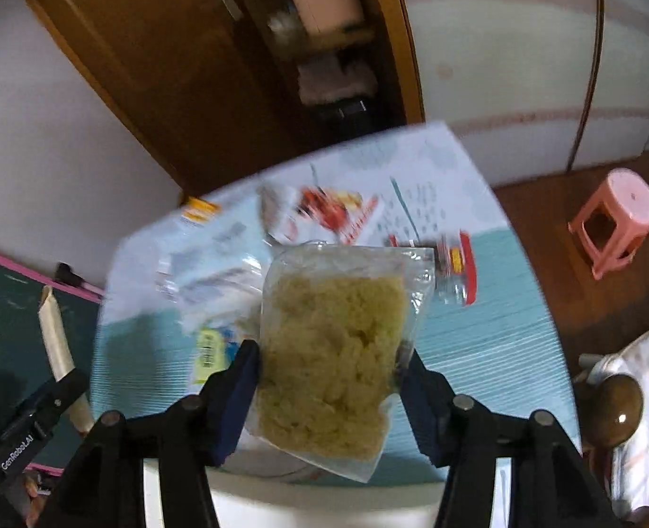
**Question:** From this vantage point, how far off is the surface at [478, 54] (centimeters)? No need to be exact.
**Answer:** 55 centimeters

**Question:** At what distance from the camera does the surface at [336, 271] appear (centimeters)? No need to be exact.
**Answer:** 11 centimeters

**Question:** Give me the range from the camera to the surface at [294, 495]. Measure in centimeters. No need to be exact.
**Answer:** 15 centimeters

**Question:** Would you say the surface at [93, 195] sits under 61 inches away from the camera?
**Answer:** yep

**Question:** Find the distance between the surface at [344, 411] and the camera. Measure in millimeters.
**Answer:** 96 millimeters

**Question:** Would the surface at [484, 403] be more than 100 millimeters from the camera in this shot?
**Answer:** yep

